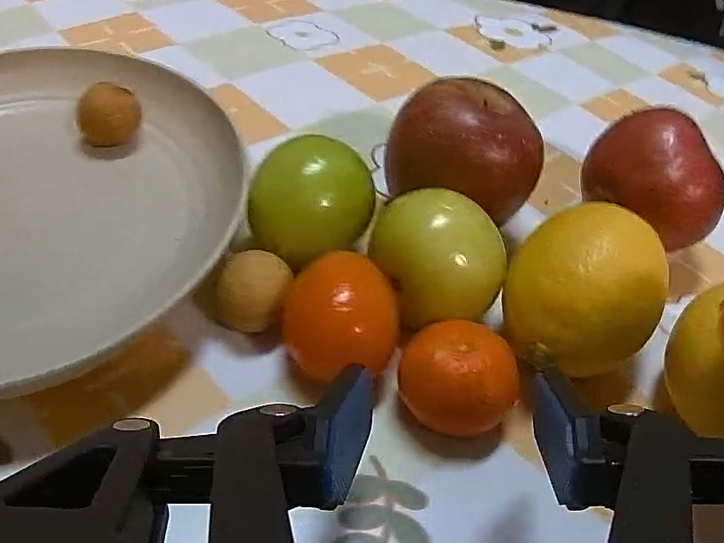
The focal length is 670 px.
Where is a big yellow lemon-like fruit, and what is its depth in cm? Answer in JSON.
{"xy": [586, 288], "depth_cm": 20.5}
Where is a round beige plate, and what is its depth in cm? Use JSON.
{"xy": [8, 298], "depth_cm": 19.1}
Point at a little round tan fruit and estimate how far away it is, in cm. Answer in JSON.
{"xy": [108, 113], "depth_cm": 24.9}
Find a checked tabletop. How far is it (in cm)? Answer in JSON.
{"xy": [374, 48], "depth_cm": 39.7}
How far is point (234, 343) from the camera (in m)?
0.209
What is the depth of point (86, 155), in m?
0.253
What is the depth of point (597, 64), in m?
0.455
